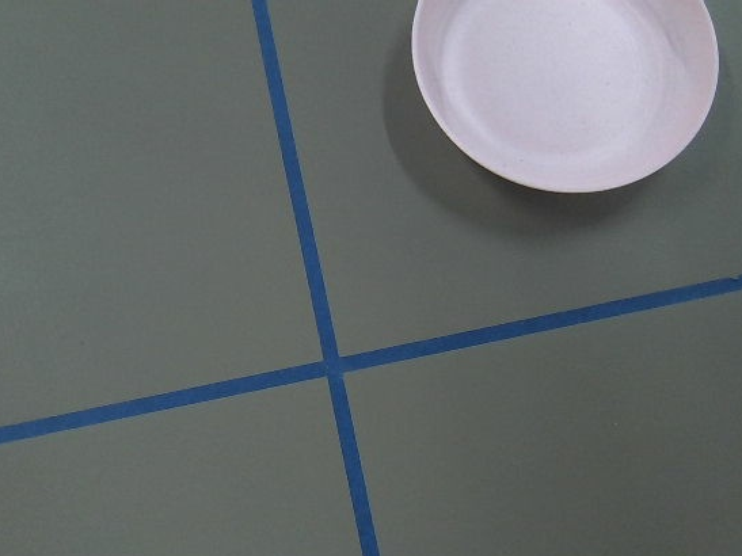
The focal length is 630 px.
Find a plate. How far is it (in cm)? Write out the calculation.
Pixel: (570, 95)
Opposite edges: (423, 96), (714, 96)
Size in pixels = 714 - 423 = 291 px
Real size ~ 18.7 cm
Depth = focal length * real size / size in pixels = 630 * 18.7 / 291 = 40.5 cm
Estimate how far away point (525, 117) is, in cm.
42.2
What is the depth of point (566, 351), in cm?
40.5
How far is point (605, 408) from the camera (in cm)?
40.1
